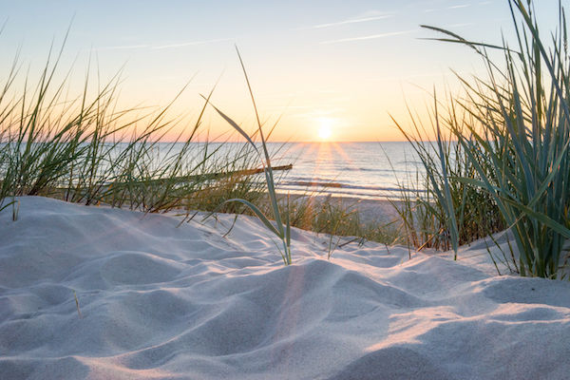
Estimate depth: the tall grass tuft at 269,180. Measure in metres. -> 1.780 metres
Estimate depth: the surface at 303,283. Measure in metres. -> 1.701 metres
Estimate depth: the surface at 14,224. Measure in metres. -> 1.926 metres
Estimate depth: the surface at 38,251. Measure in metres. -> 1.857 metres
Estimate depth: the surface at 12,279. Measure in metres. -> 1.786 metres
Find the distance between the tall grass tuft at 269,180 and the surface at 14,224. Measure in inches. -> 35.3 inches
